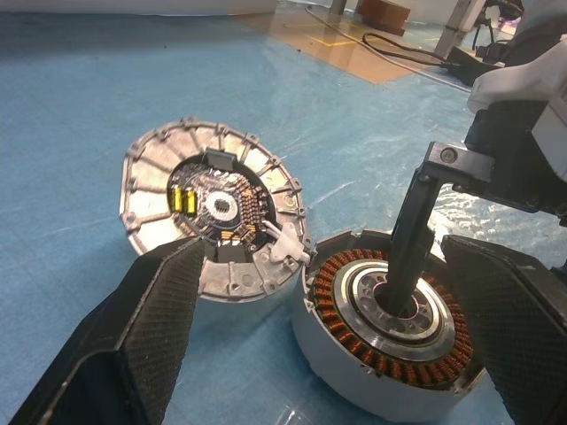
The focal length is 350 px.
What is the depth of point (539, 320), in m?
0.062
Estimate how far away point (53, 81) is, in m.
0.326
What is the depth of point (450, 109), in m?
0.543
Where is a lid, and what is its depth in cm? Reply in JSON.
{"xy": [201, 179], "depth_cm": 16.5}
